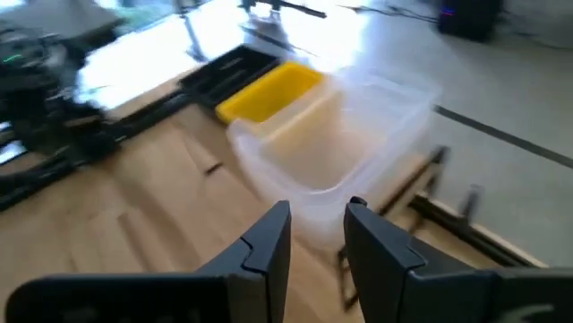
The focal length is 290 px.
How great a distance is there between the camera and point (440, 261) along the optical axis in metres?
0.063

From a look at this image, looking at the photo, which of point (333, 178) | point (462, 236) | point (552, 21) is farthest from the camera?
point (552, 21)

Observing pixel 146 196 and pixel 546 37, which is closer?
pixel 146 196

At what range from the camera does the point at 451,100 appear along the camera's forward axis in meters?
2.052

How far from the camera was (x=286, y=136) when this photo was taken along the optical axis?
14.53 inches

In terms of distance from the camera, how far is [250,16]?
121.16 inches

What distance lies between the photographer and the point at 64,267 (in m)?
0.528

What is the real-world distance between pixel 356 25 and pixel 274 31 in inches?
33.78

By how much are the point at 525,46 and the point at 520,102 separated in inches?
31.04

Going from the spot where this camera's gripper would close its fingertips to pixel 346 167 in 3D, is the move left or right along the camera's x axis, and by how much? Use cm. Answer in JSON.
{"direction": "right", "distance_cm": 6.8}

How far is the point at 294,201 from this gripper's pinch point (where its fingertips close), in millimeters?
195

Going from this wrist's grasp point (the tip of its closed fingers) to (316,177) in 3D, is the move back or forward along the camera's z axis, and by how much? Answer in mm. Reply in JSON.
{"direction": "forward", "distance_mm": 293}

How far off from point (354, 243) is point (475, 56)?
113.19 inches

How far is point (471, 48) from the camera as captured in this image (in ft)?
8.068

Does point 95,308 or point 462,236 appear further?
point 462,236

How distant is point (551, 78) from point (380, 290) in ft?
9.194

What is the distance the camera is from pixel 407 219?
0.502m

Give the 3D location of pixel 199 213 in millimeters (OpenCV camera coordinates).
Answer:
(-181, 98, 572)

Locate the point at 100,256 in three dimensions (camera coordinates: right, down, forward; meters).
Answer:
(-0.354, 0.172, 0.534)

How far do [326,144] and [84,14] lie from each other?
1.128 meters

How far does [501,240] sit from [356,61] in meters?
2.343

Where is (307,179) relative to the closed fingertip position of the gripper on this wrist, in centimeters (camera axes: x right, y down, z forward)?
(1.2, 0.4, 29.2)

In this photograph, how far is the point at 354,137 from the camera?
0.438 metres

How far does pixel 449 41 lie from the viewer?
2579 millimetres

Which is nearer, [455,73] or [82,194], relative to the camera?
[82,194]

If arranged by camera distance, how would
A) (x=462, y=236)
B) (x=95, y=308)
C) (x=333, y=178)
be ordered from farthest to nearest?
1. (x=462, y=236)
2. (x=333, y=178)
3. (x=95, y=308)

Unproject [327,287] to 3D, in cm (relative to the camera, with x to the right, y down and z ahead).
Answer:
(5.5, 19.1, 44.7)
